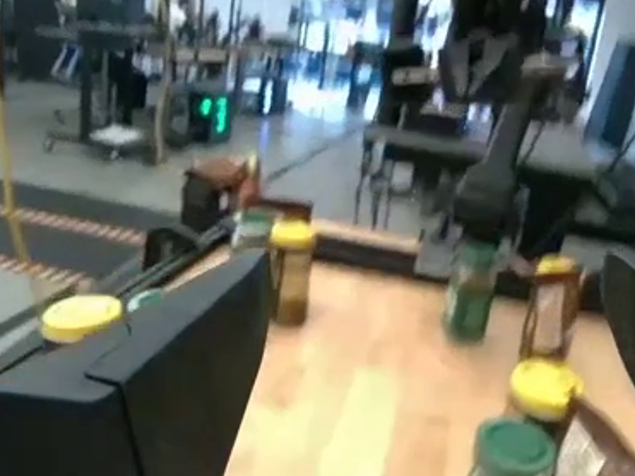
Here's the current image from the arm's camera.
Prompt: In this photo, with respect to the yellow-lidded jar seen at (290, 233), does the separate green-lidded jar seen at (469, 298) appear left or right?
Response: Right

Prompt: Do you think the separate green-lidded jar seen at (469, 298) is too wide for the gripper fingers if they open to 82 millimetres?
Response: No

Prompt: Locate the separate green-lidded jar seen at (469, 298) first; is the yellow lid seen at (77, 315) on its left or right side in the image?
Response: Left

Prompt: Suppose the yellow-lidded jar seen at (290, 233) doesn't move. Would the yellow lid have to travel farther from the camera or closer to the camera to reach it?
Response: Farther

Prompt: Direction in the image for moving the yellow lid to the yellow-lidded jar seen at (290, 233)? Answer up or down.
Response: Up

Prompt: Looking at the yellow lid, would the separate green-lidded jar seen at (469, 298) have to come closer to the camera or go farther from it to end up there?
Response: Closer

